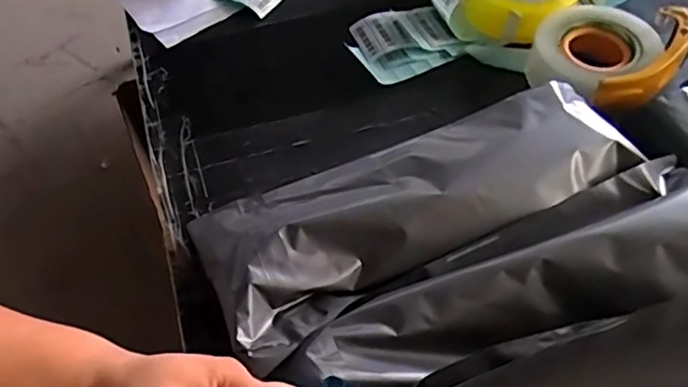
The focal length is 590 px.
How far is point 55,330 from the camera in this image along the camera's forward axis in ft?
1.177

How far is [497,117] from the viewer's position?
59.9cm

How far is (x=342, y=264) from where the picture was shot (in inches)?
20.02

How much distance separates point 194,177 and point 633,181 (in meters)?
0.419

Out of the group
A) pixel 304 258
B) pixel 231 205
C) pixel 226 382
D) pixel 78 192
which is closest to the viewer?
pixel 226 382

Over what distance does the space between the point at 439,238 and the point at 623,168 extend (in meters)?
0.191

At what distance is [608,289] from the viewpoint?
48.5 centimetres

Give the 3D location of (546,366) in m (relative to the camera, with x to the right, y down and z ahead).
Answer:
(0.135, 0.117, 0.423)

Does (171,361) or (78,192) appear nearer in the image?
(171,361)

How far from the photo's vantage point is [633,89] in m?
0.636

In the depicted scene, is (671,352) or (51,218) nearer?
(671,352)

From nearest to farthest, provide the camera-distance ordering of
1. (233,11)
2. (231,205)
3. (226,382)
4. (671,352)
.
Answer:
(226,382)
(671,352)
(231,205)
(233,11)

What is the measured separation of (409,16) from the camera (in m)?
0.731

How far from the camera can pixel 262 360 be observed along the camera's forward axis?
442mm

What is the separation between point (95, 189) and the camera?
1.710m

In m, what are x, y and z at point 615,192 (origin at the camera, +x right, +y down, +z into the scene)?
(0.238, -0.002, 0.559)

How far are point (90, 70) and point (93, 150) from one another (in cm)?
33.5

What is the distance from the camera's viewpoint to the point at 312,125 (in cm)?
64.7

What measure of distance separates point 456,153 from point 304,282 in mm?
199

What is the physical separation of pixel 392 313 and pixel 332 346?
2.18 inches

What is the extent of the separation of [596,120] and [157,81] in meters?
0.471

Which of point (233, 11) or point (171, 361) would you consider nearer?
point (171, 361)

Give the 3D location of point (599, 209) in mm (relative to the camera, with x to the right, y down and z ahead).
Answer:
(221, 14, 552)
